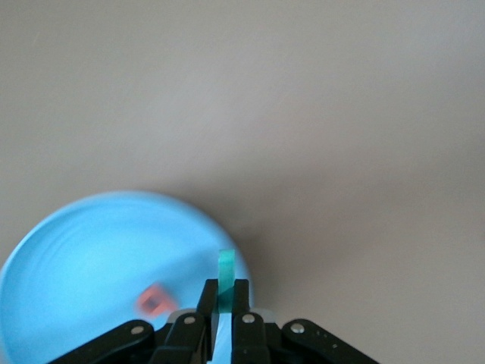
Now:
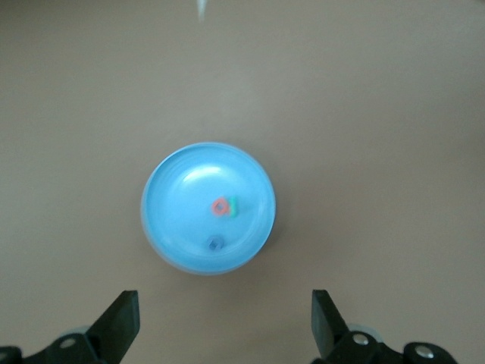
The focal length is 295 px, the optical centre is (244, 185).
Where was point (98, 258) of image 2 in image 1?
out of view
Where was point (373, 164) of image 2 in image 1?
[412, 226]
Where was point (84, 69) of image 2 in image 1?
out of view
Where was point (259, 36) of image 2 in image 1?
out of view
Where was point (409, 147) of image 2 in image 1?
[469, 198]
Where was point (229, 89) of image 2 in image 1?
[171, 94]
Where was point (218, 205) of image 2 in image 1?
[151, 299]
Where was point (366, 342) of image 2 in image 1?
on the gripper
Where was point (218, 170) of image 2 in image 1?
[149, 238]
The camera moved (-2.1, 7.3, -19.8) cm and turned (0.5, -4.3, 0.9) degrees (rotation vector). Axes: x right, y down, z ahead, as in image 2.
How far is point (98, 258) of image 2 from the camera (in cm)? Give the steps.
Match in image 1: out of view, so can't triangulate
Estimated depth: about 46.5 cm
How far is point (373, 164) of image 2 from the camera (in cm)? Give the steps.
Match in image 1: (412, 226)
Lens distortion: small
Without the rotation = (412, 226) rotated by (-0.5, 4.3, -0.9) degrees = (444, 228)
Shift in x = 444 - 373 = 71 px
Pixels from centre = 444 - 244 = 200 px
Depth = (focal length * move right - pixels from centre * move ahead) / shift = (295 * (-2.1) - 200 * (-19.8)) / 71 = (-619.5 - (-3960)) / 71 = 3340.5 / 71 = 47.0 cm
